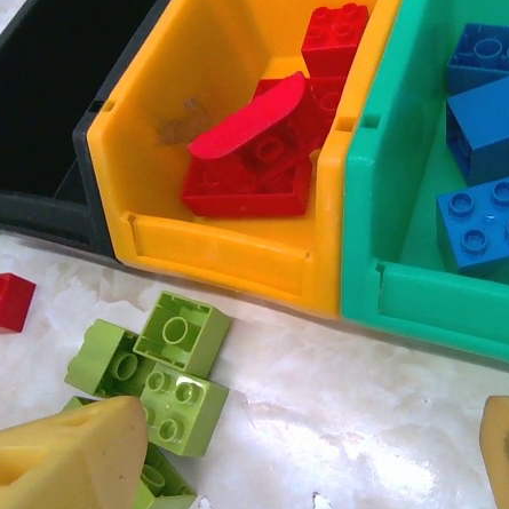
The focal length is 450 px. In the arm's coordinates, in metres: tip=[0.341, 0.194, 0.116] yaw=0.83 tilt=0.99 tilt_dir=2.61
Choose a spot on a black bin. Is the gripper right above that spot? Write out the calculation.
Black bin: pixel (25, 108)
Spot straight below the gripper: (392, 457)
Gap right in the image ≈ -0.202 m
Gap up in the image ≈ 0.200 m
Image right, in the arm's axes = (cos(yaw), sin(yaw)) = (cos(0.83), sin(0.83)) = (0.675, 0.738)
Image up, in the arm's axes = (-sin(yaw), cos(yaw)) = (-0.738, 0.675)
Move = gap right * image right + gap up * image up = -0.202 * (0.675, 0.738) + 0.200 * (-0.738, 0.675) = (-0.284, -0.014) m
Target = tip + move = (0.341, 0.194) + (-0.284, -0.014) = (0.057, 0.180) m
Length of the move = sqrt((-0.284)^2 + (-0.014)^2) = 0.284 m
Lined up (within 0.02 m)? 0.284 >= 0.02, so no
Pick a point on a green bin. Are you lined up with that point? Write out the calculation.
Green bin: pixel (483, 315)
Spot straight below the gripper: (392, 457)
Gap right in the image ≈ 0.041 m
Gap up in the image ≈ 0.041 m
Image right, in the arm's axes = (cos(yaw), sin(yaw)) = (cos(0.83), sin(0.83)) = (0.675, 0.738)
Image up, in the arm's axes = (-sin(yaw), cos(yaw)) = (-0.738, 0.675)
Move = gap right * image right + gap up * image up = 0.041 * (0.675, 0.738) + 0.041 * (-0.738, 0.675) = (-0.003, 0.058) m
Target = tip + move = (0.341, 0.194) + (-0.003, 0.058) = (0.338, 0.252) m
Length of the move = sqrt((-0.003)^2 + 0.058^2) = 0.058 m
Lined up (within 0.02 m)? 0.058 >= 0.02, so no
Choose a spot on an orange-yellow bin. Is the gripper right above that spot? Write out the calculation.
Orange-yellow bin: pixel (221, 251)
Spot straight below the gripper: (392, 457)
Gap right in the image ≈ -0.061 m
Gap up in the image ≈ 0.081 m
Image right, in the arm's axes = (cos(yaw), sin(yaw)) = (cos(0.83), sin(0.83)) = (0.675, 0.738)
Image up, in the arm's axes = (-sin(yaw), cos(yaw)) = (-0.738, 0.675)
Move = gap right * image right + gap up * image up = -0.061 * (0.675, 0.738) + 0.081 * (-0.738, 0.675) = (-0.101, 0.010) m
Target = tip + move = (0.341, 0.194) + (-0.101, 0.010) = (0.240, 0.204) m
Length of the move = sqrt((-0.101)^2 + 0.010^2) = 0.101 m
Lined up (within 0.02 m)? 0.101 >= 0.02, so no
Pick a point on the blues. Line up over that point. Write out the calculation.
Blues: pixel (483, 228)
Spot straight below the gripper: (392, 457)
Gap right in the image ≈ 0.047 m
Gap up in the image ≈ 0.073 m
Image right, in the arm's axes = (cos(yaw), sin(yaw)) = (cos(0.83), sin(0.83)) = (0.675, 0.738)
Image up, in the arm's axes = (-sin(yaw), cos(yaw)) = (-0.738, 0.675)
Move = gap right * image right + gap up * image up = 0.047 * (0.675, 0.738) + 0.073 * (-0.738, 0.675) = (-0.022, 0.084) m
Target = tip + move = (0.341, 0.194) + (-0.022, 0.084) = (0.319, 0.278) m
Length of the move = sqrt((-0.022)^2 + 0.084^2) = 0.087 m
Already lined up (within 0.02 m)? 0.087 >= 0.02, so no
